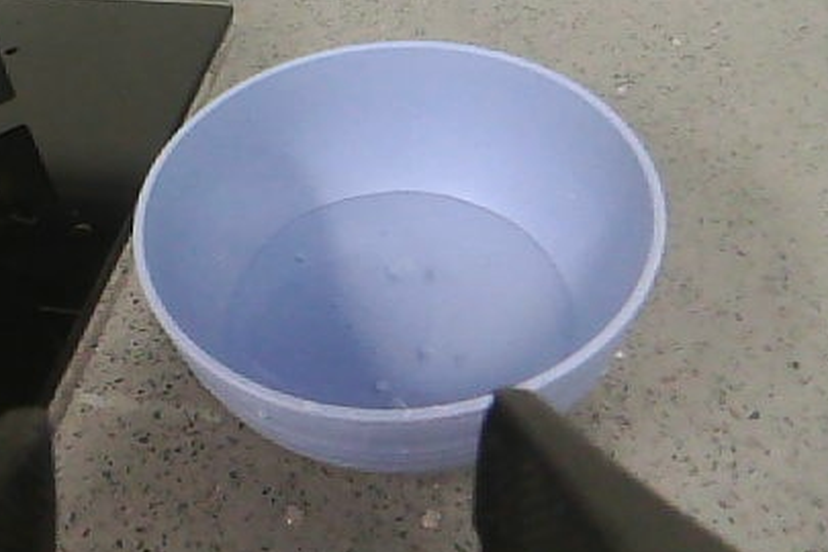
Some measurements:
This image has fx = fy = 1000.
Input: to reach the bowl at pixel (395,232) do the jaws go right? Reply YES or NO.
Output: YES.
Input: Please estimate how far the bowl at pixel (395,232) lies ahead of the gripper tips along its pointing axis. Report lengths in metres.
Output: 0.224 metres.
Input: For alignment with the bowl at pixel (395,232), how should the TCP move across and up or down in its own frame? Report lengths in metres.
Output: 0.047 metres right / 0.062 metres down.
